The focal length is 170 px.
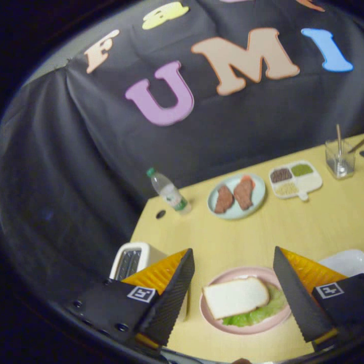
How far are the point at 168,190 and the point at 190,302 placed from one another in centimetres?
40.9

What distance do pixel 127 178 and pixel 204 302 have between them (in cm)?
82.4

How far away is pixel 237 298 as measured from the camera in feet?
0.76

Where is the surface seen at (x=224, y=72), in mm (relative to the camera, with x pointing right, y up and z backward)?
(120, 507, -516)

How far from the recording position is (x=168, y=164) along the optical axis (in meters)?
0.86

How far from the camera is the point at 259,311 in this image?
0.19 metres

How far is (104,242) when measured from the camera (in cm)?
79.6

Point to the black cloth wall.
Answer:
(75,167)

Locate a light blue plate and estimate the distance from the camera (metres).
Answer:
[236,196], 0.523 metres

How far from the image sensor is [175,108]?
67.5 centimetres

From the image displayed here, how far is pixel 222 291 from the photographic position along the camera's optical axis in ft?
0.84

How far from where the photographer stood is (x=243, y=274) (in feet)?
0.96

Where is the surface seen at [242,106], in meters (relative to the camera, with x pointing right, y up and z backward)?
(0.226, 0.368, -0.589)

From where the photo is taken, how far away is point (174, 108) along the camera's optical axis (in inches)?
26.58

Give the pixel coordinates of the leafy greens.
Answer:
[257, 314]

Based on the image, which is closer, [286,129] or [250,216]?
[250,216]

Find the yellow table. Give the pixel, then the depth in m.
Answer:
(363, 222), 0.194 m

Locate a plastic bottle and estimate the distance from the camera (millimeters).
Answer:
(168, 191), 575 millimeters

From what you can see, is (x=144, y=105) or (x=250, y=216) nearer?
(x=250, y=216)

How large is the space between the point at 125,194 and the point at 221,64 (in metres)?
0.89

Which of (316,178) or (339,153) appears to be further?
(316,178)

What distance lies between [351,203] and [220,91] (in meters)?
0.66

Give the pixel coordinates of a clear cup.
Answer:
(339, 158)
